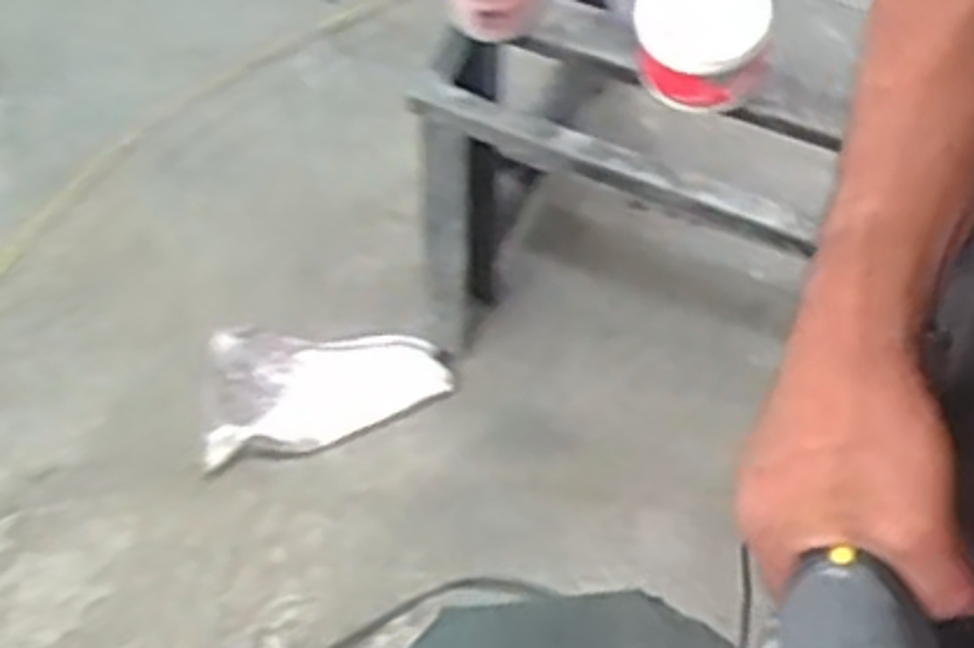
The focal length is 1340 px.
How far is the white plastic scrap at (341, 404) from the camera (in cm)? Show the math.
Endpoints: (203, 435), (454, 383)
Actual span ≈ 26.5 cm
Span in pixels = sqrt((454 - 203)^2 + (435 - 383)^2) = 256 px
Depth = focal length * actual span / span in pixels = 1340 * 26.5 / 256 = 138.7 cm
